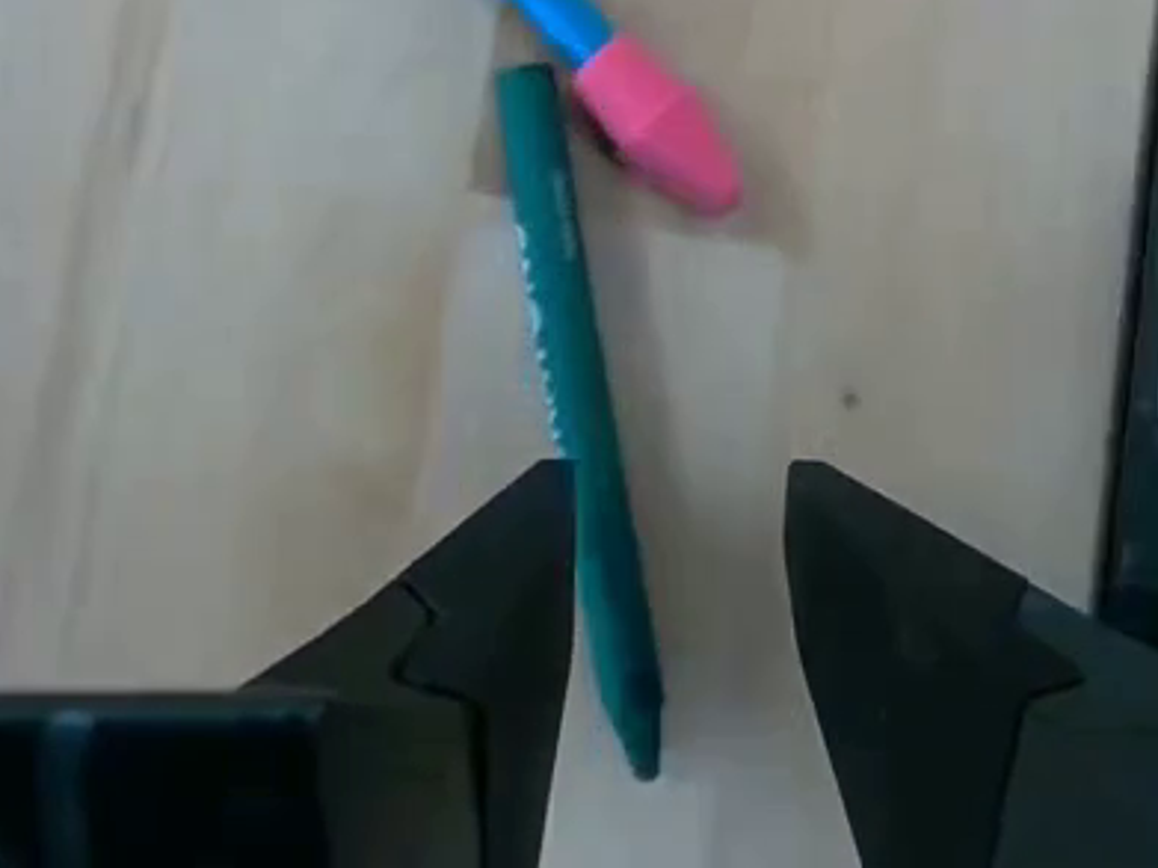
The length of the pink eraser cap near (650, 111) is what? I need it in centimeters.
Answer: My estimate is 2.6cm.
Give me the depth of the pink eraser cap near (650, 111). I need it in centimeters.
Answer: Approximately 11.9cm.
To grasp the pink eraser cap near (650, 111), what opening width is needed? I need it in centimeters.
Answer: Probably around 1.2cm.
